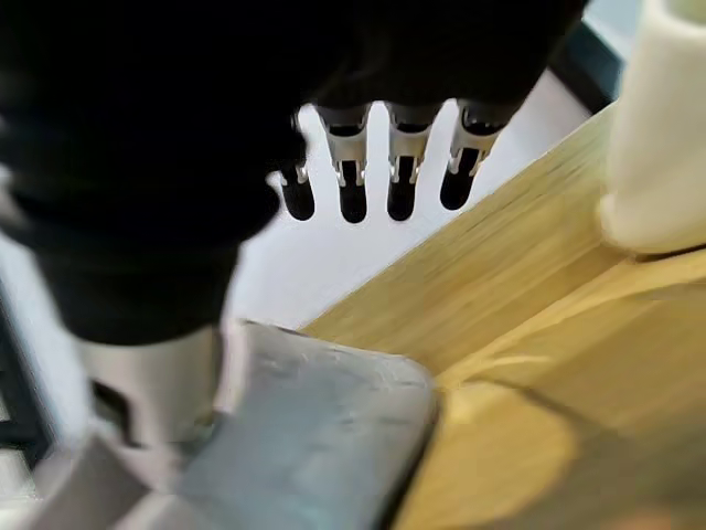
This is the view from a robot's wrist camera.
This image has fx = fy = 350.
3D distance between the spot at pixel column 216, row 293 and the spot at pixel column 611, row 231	0.201 m
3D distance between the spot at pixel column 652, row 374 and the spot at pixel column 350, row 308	0.159 m
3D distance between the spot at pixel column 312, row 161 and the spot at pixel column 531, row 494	0.327 m
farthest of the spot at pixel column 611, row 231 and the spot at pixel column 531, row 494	The spot at pixel column 611, row 231
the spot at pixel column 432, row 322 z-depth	0.224 m
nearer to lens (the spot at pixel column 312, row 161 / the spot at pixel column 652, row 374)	The spot at pixel column 652, row 374
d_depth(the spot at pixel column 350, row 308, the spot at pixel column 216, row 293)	0.166 m
